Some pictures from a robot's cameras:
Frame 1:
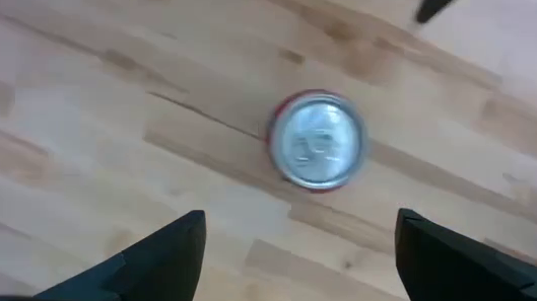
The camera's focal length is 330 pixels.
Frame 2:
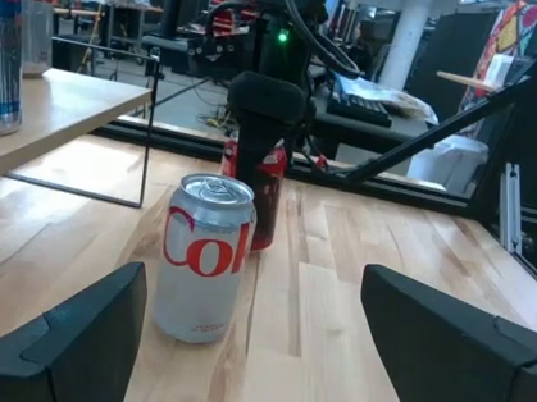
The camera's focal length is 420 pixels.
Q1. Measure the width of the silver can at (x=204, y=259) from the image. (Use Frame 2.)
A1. 60 millimeters wide.

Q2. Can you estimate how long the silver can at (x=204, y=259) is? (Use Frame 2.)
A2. I make the silver can at (x=204, y=259) about 132 millimeters.

